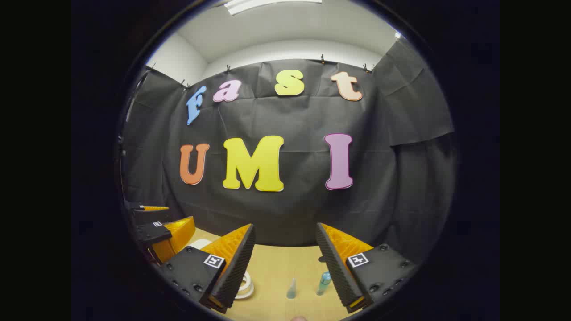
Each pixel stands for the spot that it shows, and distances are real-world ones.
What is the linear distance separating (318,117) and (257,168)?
20.33 inches

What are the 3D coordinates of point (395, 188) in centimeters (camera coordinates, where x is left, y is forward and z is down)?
(-78.4, 77.7, 21.5)

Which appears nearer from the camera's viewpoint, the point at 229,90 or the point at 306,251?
the point at 306,251

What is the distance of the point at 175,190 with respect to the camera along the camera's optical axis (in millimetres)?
884

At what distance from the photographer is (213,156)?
0.865m

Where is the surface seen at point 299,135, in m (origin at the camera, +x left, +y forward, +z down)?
(-0.073, 0.796, -0.183)

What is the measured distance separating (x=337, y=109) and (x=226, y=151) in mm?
788

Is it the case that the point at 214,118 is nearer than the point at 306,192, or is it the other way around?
the point at 306,192

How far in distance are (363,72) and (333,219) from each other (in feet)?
4.619

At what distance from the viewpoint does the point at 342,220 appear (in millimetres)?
733

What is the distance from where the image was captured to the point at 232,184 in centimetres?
79.4

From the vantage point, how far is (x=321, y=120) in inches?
31.88

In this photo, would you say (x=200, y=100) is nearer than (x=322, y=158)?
No

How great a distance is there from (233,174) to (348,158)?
68.8 cm

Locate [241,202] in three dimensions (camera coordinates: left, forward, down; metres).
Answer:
(0.277, 0.770, 0.269)

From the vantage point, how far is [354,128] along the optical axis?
30.76 inches

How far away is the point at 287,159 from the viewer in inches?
30.59

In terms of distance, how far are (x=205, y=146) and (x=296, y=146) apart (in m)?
0.660

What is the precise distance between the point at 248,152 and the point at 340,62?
1.229m

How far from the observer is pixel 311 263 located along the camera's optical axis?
1.769 ft

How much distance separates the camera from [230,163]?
810 millimetres
